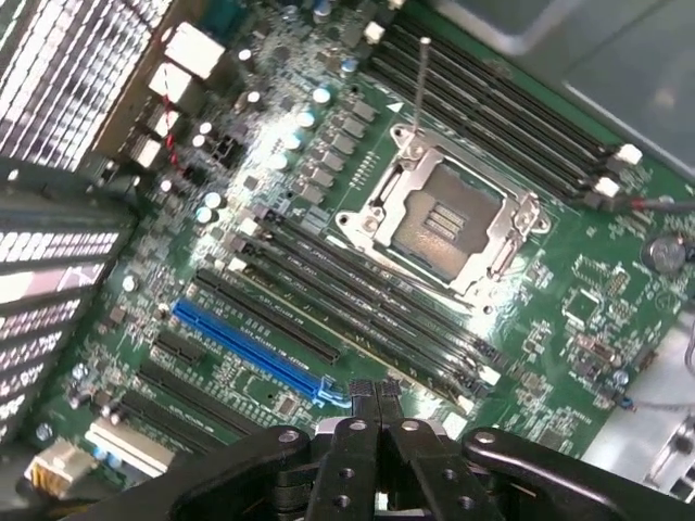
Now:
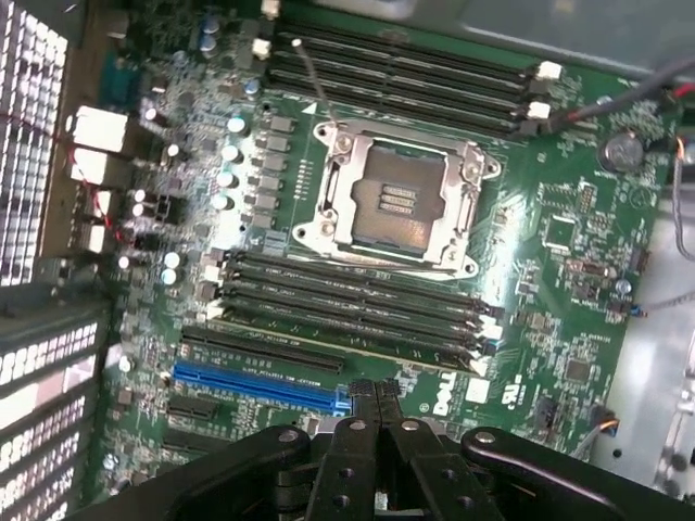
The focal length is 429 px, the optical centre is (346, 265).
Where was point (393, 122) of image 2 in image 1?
[468, 148]
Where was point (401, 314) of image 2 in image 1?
[409, 329]
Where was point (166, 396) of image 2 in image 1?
[157, 328]
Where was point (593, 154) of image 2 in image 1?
[638, 246]
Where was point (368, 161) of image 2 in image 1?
[432, 175]
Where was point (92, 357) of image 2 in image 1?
[100, 265]
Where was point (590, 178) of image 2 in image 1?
[627, 266]
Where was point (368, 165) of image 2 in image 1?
[430, 179]
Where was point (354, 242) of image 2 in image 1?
[390, 246]
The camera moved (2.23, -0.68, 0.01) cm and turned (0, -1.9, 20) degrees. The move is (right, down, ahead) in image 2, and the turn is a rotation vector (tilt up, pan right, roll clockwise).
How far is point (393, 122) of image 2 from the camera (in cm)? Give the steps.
In image 1: (468, 148)
Lens distortion: small
Corrected for the turn = (468, 148) rotated by (0, 1.9, -20) degrees = (435, 110)
Shift in x = 435 − 393 = 42 px
Pixels from centre = 435 − 346 = 89 px
Depth = (focal length × move right − pixels from centre × move ahead) / shift = (429 × 2.23 − 89 × 0.01) / 42 = (956.67 − 0.89) / 42 = 955.78 / 42 = 22.8 cm
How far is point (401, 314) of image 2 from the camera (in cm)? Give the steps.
In image 1: (409, 329)
Lens distortion: small
Corrected for the turn = (409, 329) rotated by (0, 1.9, -20) degrees = (442, 301)
Shift in x = 442 − 401 = 41 px
Pixels from centre = 442 − 346 = 96 px
Depth = (focal length × move right − pixels from centre × move ahead) / shift = (429 × 2.23 − 96 × 0.01) / 41 = (956.67 − 0.96) / 41 = 955.71 / 41 = 23.3 cm
